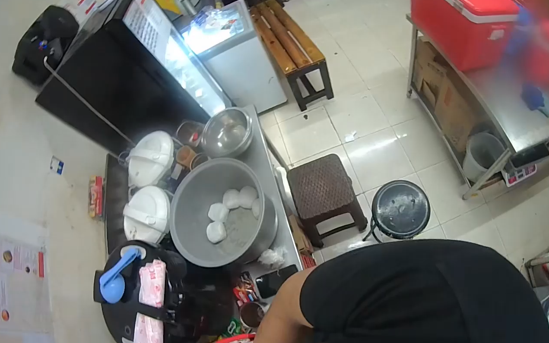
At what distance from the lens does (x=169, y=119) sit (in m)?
1.126

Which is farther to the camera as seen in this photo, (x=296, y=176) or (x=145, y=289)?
(x=296, y=176)

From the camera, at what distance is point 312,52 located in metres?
1.688

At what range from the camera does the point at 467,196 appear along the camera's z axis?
1278 mm

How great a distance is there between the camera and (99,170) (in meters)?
1.067

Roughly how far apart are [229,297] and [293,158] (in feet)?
3.767

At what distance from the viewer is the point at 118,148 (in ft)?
8.086

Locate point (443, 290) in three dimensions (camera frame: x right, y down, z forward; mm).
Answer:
(109, 75, 135)

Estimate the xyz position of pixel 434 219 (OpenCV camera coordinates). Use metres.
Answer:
(0.967, 0.273, 1.391)

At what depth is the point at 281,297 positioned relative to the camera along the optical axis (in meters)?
0.390

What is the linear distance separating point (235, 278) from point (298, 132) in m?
1.292

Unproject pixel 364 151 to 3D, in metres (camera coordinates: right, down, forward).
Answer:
(0.618, -0.146, 1.766)

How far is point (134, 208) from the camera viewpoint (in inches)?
35.97

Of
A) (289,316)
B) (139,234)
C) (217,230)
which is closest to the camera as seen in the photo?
(289,316)

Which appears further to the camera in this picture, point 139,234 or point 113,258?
point 139,234

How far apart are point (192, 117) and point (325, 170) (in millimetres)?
670

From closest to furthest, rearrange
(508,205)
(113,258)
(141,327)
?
(141,327)
(113,258)
(508,205)

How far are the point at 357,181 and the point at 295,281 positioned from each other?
1407 millimetres

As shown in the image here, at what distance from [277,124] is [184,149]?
112.1 cm

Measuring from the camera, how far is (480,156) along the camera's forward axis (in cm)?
130.9

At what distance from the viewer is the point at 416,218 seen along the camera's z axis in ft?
3.456

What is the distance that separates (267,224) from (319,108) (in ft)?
4.358

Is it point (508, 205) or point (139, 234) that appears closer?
point (139, 234)
